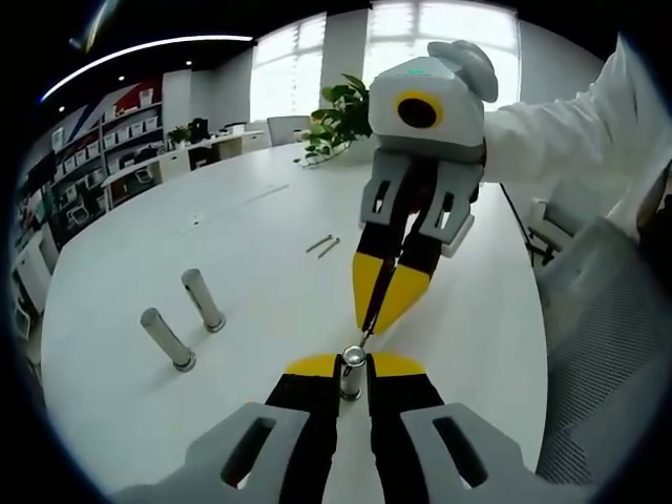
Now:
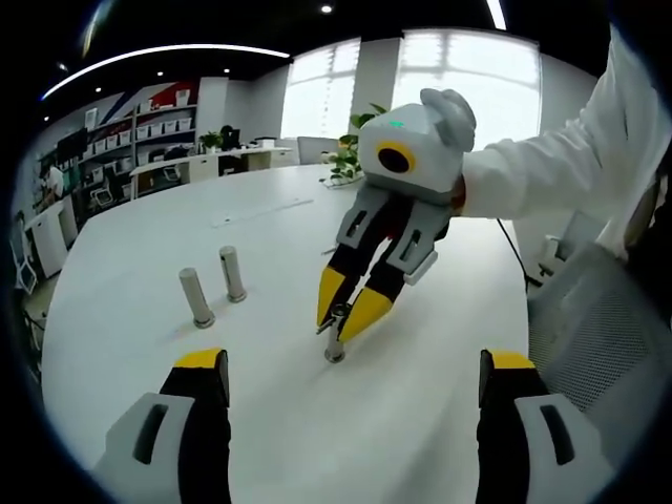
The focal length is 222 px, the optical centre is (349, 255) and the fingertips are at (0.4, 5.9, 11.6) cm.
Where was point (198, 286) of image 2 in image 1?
[164, 325]
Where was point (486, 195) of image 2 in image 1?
[505, 157]
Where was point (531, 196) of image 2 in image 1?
[548, 162]
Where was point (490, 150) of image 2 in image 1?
[505, 112]
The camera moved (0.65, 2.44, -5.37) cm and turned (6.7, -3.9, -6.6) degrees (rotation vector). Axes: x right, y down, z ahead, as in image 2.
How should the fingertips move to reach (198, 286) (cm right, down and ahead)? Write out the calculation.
Match in image 1: (164, 325)
Lens distortion: too large to triangulate
Depth by eye ≈ 17.9 cm
Right of the camera ≈ -14.8 cm
Down from the camera ≈ 3.0 cm
From the fingertips = (right, down, depth) - fingertips = (-14.8, 3.0, 17.9) - (0.4, 5.9, 11.6) = (-15.2, -2.9, 6.3) cm
Would closing now pinch that exact spot? no
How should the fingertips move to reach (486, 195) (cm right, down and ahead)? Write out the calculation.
Match in image 1: (505, 157)
Lens distortion: too large to triangulate
Depth by eye ≈ 19.0 cm
Right of the camera ≈ 14.0 cm
Down from the camera ≈ -6.2 cm
From the fingertips = (right, down, depth) - fingertips = (14.0, -6.2, 19.0) - (0.4, 5.9, 11.6) = (13.6, -12.1, 7.4) cm
Would closing now pinch that exact spot? no
